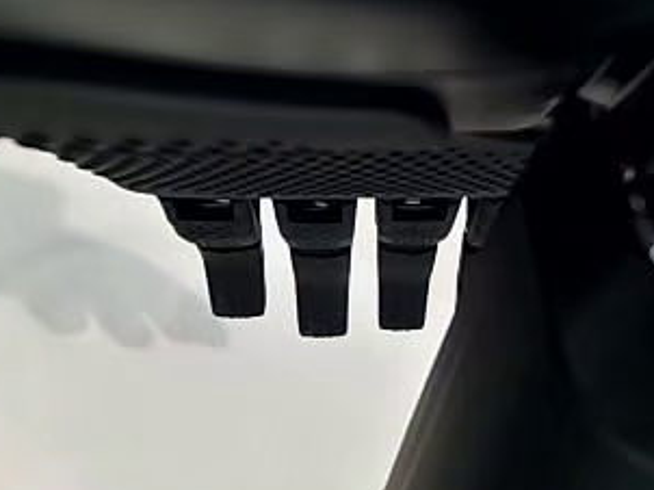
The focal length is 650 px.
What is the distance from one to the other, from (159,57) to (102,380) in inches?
9.89

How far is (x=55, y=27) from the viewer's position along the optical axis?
0.06 m

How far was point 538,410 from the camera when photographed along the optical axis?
0.06m

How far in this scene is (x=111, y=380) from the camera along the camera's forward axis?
291 millimetres

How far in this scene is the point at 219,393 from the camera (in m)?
0.31

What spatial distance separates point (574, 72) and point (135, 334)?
0.886ft

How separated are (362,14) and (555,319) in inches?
1.27

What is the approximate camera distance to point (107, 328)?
0.29 meters

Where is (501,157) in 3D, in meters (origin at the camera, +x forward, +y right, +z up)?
(0.077, 0.021, 0.010)

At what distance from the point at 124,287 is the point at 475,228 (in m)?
0.23

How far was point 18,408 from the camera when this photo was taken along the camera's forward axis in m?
0.27

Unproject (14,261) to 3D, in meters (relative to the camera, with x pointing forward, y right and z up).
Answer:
(0.284, -0.128, -0.007)

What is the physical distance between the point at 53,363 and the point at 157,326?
0.04 m

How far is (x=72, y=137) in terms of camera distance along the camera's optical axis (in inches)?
3.14

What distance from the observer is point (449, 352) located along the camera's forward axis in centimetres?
7.8

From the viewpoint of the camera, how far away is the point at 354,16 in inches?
2.25

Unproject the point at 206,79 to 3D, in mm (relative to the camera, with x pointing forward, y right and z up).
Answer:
(65, -11, 16)
